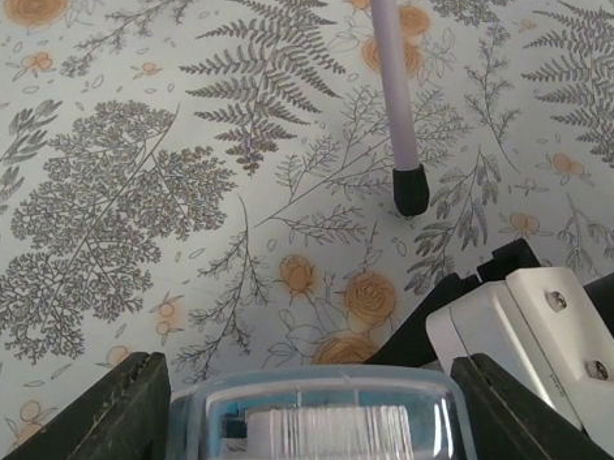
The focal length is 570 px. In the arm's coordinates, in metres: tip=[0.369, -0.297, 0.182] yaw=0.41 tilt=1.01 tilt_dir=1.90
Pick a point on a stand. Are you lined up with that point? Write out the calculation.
Stand: at (386, 41)
Spot straight below the gripper: (313, 386)
Error right in the image ≈ 0.051 m
Error up in the image ≈ 0.189 m
Image right, in the arm's axes = (cos(yaw), sin(yaw)) = (cos(0.41), sin(0.41)) = (0.917, 0.399)
Image up, in the arm's axes = (-sin(yaw), cos(yaw)) = (-0.399, 0.917)
Move = error right * image right + error up * image up = 0.051 * (0.917, 0.399) + 0.189 * (-0.399, 0.917) = (-0.029, 0.194) m
Goal = tip + move = (0.369, -0.297) + (-0.029, 0.194) = (0.340, -0.103) m
Distance to move = sqrt((-0.029)^2 + 0.194^2) = 0.196 m
Lined up (within 0.02 m)? 0.196 >= 0.02, so no
